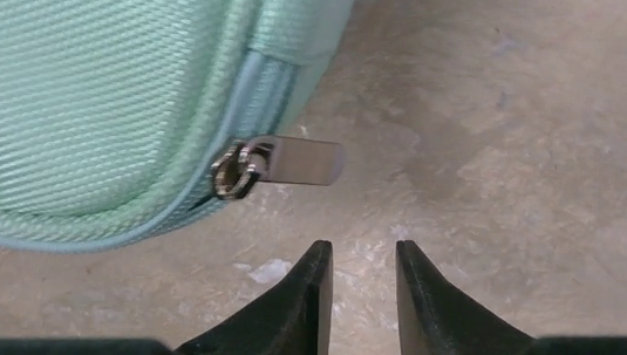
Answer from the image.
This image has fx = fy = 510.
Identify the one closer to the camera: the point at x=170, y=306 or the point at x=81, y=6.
the point at x=81, y=6
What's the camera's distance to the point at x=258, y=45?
9.3 cm
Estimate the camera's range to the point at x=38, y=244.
10.3 cm
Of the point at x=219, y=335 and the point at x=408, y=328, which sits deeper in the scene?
the point at x=408, y=328
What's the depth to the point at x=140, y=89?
9.6 cm
